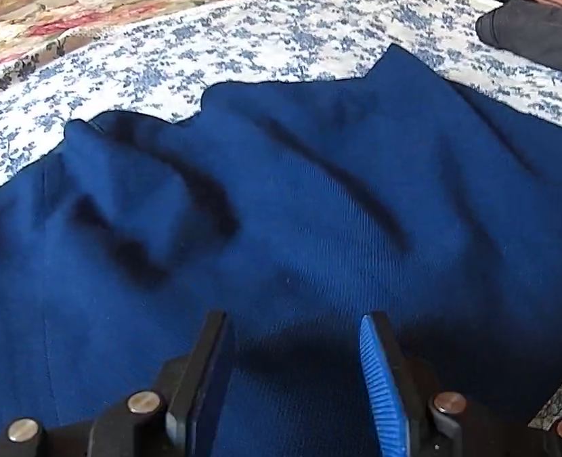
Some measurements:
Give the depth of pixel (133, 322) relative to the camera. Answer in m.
0.168 metres
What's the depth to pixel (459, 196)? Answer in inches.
8.1 inches
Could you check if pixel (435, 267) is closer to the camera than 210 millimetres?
yes
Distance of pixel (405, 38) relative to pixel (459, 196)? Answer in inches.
17.9 inches
